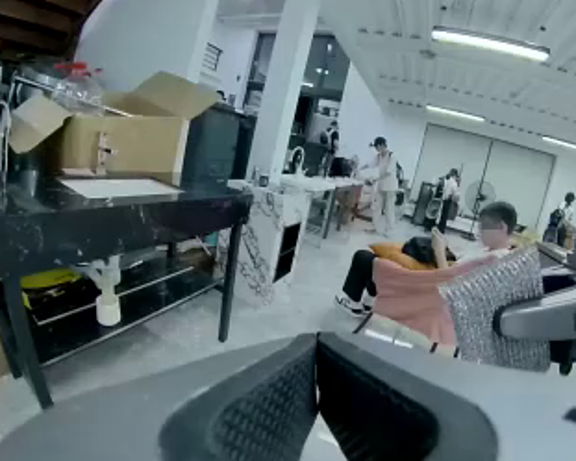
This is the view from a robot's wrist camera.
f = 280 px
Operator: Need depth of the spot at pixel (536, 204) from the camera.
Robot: Close to 4.053 metres.
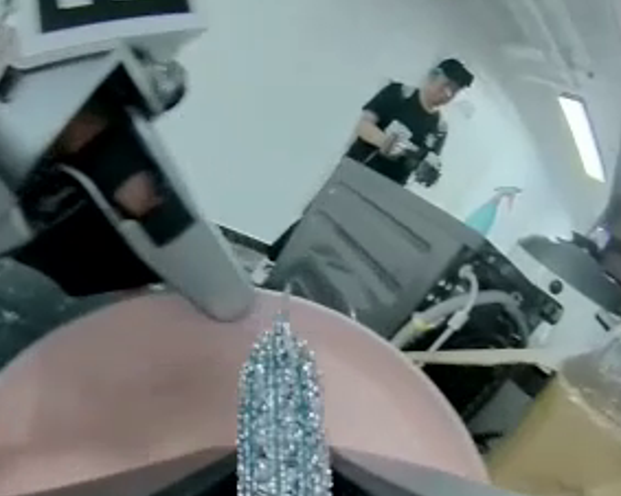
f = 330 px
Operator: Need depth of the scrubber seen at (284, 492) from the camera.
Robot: Close to 0.070 metres.
